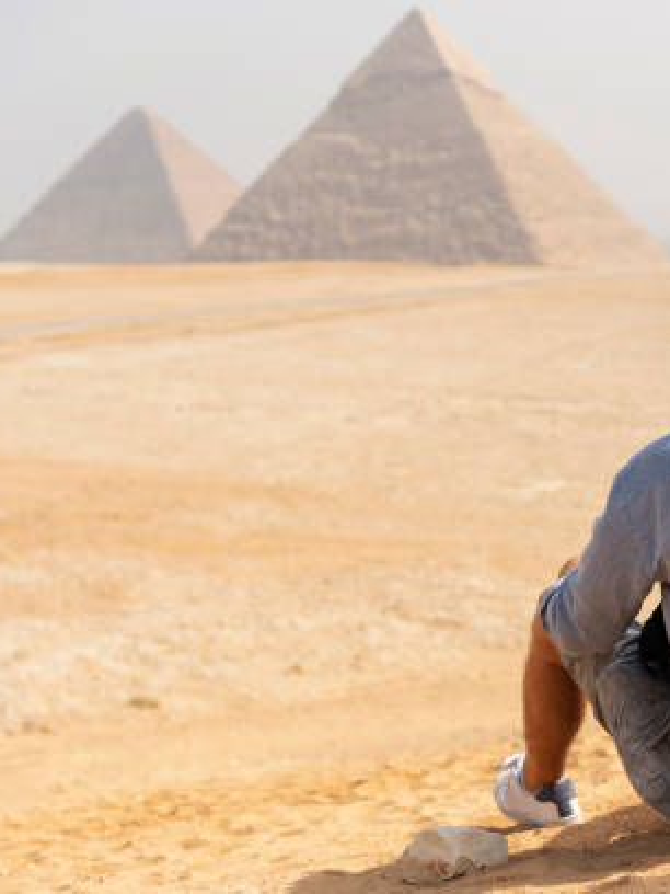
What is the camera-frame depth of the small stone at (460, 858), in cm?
271.3
